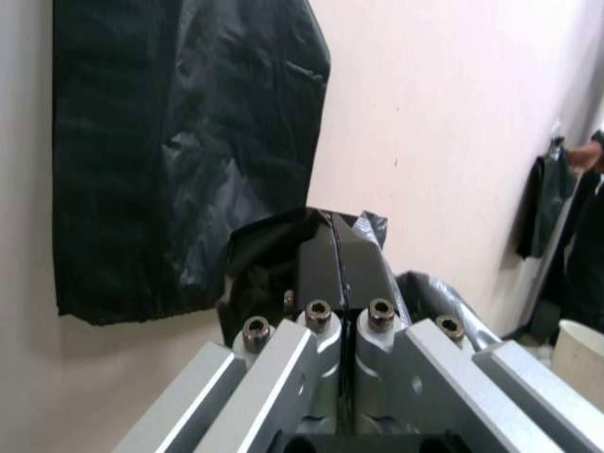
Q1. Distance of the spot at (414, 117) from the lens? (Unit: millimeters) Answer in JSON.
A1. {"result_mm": 601}

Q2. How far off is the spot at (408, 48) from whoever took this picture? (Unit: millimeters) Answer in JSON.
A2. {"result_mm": 541}

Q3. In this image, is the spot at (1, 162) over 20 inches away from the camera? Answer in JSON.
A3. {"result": false}

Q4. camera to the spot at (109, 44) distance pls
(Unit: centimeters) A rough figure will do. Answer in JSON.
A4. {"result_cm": 25}

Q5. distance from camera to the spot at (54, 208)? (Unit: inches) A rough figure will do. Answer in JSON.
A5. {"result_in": 10}

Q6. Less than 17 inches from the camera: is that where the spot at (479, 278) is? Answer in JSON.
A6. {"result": false}

